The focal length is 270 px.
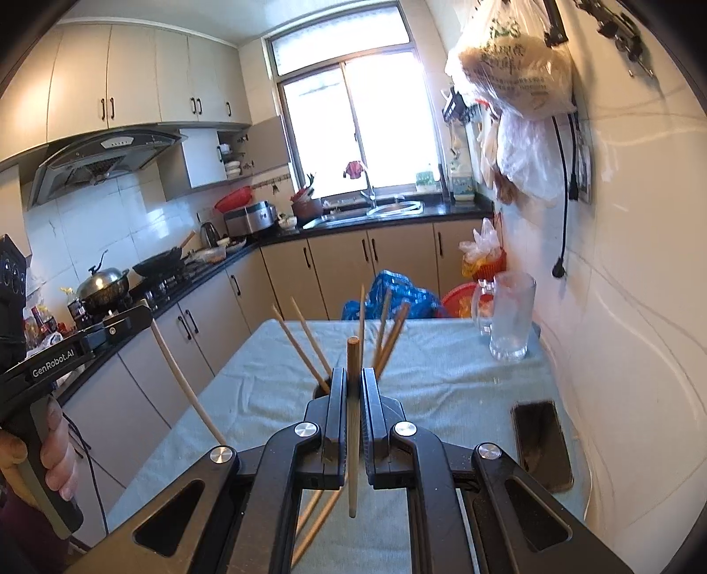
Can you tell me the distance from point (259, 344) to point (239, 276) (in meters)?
0.974

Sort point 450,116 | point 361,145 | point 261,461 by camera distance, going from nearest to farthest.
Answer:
point 261,461, point 450,116, point 361,145

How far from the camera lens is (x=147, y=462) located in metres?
0.343

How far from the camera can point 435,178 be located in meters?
1.702

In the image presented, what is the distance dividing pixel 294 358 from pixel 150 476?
0.411 metres

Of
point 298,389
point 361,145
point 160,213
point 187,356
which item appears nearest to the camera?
point 298,389

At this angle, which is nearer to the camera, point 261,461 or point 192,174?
point 261,461

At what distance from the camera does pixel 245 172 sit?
6.459 ft

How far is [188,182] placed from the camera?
134.6 cm

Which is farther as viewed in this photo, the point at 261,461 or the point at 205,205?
the point at 205,205

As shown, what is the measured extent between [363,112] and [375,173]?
0.503 meters

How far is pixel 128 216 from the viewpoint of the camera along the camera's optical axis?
118.9 centimetres

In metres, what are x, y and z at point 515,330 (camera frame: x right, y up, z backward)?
(0.302, -0.046, -0.421)

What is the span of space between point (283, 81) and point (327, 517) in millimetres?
2546

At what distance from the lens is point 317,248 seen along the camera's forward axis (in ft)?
5.228

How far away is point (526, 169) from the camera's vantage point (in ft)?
1.561

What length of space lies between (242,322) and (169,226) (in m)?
0.882

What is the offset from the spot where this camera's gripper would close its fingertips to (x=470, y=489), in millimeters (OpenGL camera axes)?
(32, -14, 73)

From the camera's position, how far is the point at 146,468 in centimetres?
33.2

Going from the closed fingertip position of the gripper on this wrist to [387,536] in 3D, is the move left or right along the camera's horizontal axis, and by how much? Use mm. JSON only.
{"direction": "right", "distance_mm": 45}

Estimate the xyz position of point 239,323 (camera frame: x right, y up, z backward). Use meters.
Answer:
(-0.634, -0.106, -1.488)

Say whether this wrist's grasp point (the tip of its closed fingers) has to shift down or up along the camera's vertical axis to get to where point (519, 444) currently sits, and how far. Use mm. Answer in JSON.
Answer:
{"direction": "down", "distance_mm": 159}

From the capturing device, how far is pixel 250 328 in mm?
1593

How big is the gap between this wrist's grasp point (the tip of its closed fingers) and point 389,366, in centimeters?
40.1

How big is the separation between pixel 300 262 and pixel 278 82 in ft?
5.219

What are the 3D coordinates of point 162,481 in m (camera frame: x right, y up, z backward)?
(-0.321, -0.305, -0.311)

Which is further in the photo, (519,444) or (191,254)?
(191,254)
